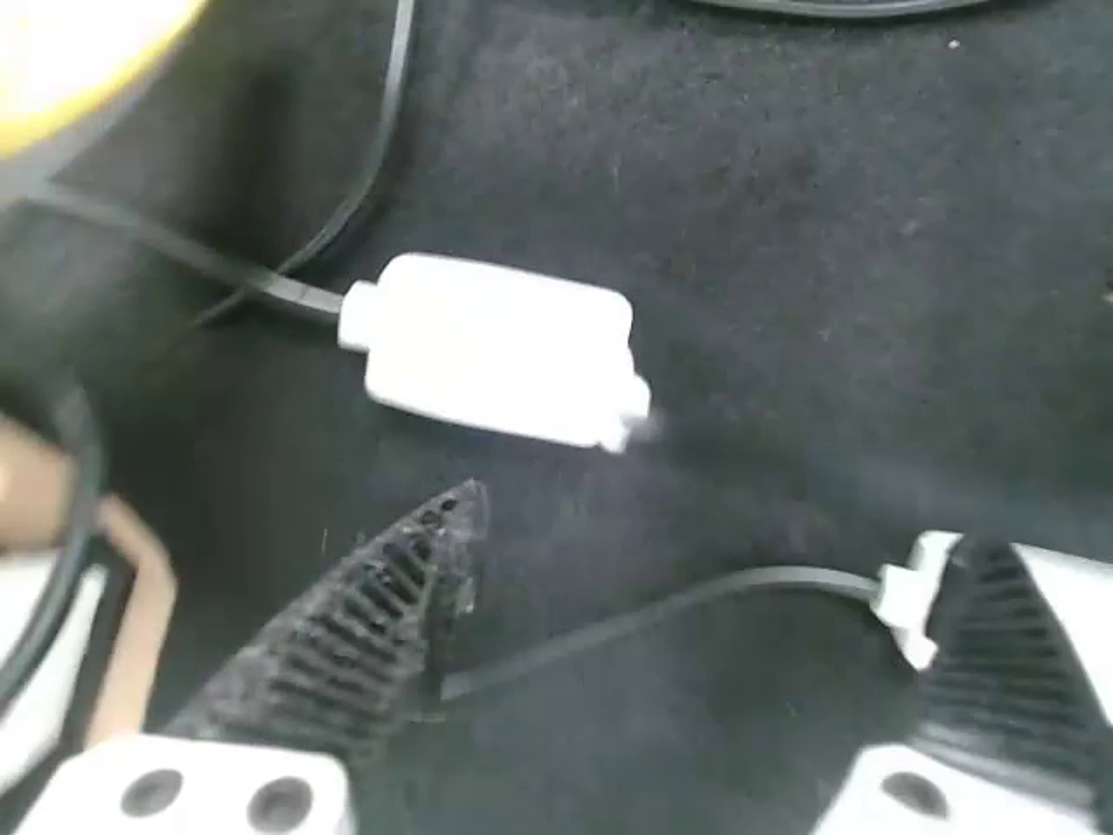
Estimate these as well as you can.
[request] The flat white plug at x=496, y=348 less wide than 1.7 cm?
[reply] no
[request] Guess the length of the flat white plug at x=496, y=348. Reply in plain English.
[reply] 6.3 cm, roughly.
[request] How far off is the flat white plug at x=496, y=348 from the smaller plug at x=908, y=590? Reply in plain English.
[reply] Close to 10.1 cm.
